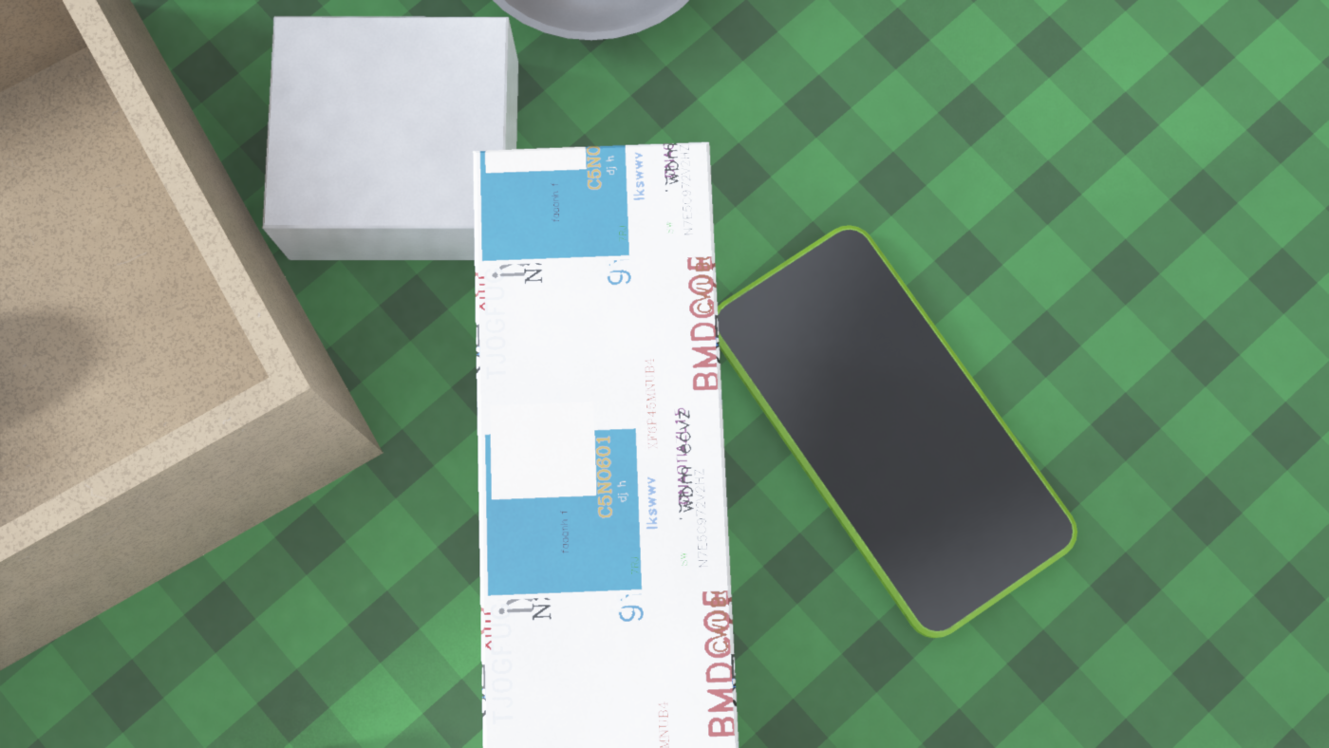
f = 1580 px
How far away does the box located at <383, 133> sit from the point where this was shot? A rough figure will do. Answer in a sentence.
In camera coordinates, the box located at <383, 133> has a depth of 0.55 m.
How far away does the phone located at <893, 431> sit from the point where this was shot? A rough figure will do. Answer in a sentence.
In camera coordinates, the phone located at <893, 431> has a depth of 0.56 m.
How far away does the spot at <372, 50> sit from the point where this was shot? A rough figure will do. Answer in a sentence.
In camera coordinates, the spot at <372, 50> has a depth of 0.55 m.
